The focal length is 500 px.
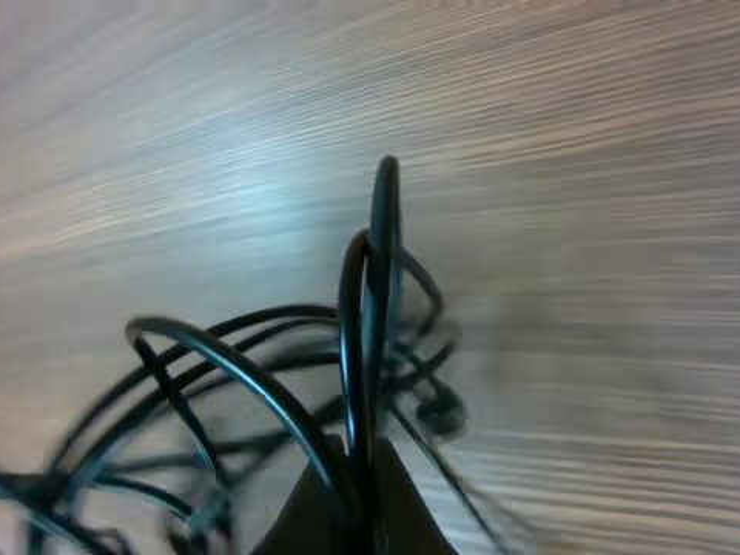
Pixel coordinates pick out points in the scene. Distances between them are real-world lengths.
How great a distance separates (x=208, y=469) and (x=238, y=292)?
10.3 cm

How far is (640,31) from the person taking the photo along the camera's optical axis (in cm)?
19.5

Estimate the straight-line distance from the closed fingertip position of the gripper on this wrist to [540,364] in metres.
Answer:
0.14

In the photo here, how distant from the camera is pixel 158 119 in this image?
32.6 centimetres

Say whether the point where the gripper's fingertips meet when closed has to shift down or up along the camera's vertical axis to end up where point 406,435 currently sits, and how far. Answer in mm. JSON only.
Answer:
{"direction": "down", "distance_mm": 44}

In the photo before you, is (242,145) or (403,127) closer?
(403,127)

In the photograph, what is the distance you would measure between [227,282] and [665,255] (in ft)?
0.75

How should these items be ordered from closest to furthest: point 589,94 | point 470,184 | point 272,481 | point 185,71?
1. point 589,94
2. point 470,184
3. point 272,481
4. point 185,71

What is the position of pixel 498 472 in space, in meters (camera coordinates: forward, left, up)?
(0.228, -0.058, -0.089)

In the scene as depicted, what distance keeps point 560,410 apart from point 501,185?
0.10 metres

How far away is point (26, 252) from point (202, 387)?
240 millimetres

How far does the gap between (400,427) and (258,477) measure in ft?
0.27

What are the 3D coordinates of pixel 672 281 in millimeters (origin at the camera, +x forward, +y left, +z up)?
(193, -116, -2)

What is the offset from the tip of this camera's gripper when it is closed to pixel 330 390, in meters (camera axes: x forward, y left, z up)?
(0.174, 0.019, -0.026)

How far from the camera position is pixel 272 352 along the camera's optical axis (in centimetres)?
28.7

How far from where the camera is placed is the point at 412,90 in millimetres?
241

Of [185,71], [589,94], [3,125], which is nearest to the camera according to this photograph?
[589,94]

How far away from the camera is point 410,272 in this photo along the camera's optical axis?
243 millimetres

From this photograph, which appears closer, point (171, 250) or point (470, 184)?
point (470, 184)

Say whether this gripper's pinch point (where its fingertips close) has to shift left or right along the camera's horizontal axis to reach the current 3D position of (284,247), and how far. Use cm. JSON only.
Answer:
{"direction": "left", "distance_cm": 4.6}

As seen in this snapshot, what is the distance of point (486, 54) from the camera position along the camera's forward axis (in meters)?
0.22

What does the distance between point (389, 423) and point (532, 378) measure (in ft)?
0.25

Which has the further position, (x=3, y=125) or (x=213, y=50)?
(x=3, y=125)

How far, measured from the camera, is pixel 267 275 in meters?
0.29

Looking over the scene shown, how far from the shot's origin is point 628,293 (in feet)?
0.66

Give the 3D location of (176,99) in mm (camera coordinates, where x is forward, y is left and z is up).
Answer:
(317, 125, 114)

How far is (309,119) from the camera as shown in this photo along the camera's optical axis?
269 mm
